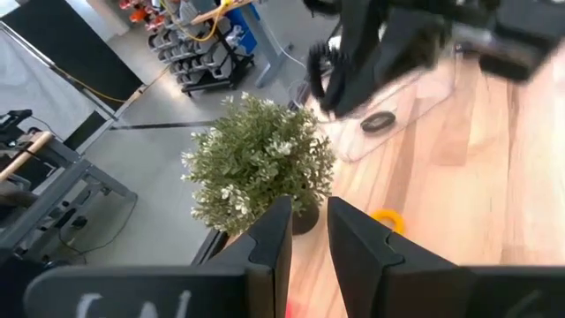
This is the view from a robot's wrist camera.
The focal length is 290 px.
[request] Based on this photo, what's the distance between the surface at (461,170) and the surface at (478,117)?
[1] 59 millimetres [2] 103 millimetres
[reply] [2]
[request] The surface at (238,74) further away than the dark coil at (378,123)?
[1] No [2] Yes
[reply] [2]
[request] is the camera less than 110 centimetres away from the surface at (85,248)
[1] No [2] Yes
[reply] [1]
